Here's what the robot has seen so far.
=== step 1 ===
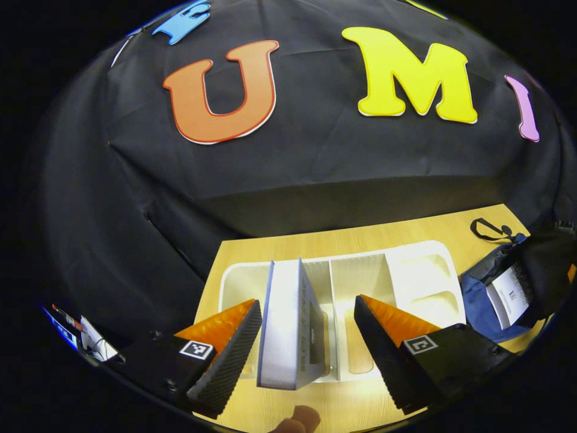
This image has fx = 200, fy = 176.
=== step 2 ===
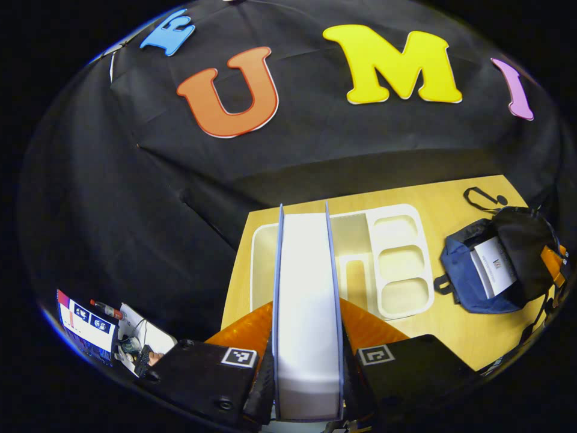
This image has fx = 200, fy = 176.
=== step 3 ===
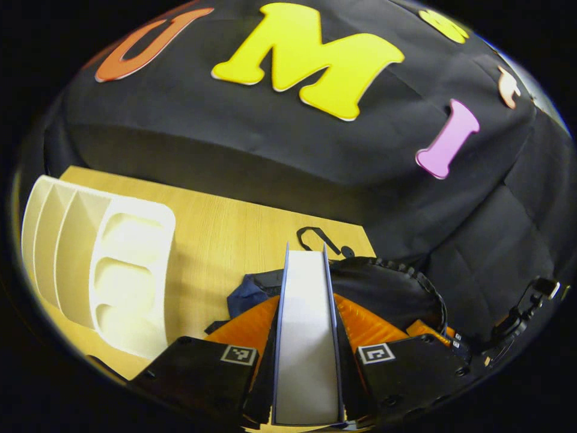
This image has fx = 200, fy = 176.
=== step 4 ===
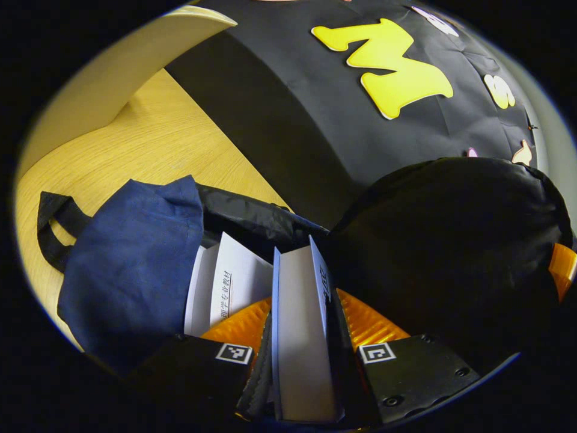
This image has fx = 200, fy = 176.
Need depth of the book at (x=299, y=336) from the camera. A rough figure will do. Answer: 9 centimeters.
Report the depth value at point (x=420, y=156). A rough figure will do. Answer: 41 centimeters.
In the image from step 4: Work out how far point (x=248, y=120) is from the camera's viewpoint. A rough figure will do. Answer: 37 centimeters.
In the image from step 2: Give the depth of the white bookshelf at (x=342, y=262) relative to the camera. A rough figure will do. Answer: 48 centimeters.
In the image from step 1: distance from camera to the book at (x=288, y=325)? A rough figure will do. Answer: 14 centimeters.
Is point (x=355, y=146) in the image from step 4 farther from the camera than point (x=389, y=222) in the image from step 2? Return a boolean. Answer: True
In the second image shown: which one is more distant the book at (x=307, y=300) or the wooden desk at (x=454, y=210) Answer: The wooden desk.
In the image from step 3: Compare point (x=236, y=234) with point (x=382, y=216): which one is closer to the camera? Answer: Point (x=236, y=234).
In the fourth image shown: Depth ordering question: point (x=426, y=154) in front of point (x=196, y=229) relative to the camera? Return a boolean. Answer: False
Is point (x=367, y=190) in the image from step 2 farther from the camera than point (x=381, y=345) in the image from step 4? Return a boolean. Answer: True
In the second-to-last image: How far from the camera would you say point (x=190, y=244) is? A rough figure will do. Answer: 38 centimeters.
